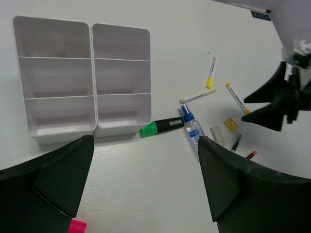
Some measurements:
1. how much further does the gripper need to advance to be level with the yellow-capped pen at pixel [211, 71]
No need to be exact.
Looks like 36 centimeters.
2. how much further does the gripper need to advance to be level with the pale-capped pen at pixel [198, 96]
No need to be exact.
Looks like 27 centimeters.
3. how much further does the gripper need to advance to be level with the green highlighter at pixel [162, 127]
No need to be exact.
Looks like 16 centimeters.
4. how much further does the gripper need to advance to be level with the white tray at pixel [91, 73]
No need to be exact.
Looks like 15 centimeters.
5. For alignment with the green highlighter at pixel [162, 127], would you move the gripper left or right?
Right!
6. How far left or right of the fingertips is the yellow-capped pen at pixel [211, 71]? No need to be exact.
About 17 centimeters to the right, I think.
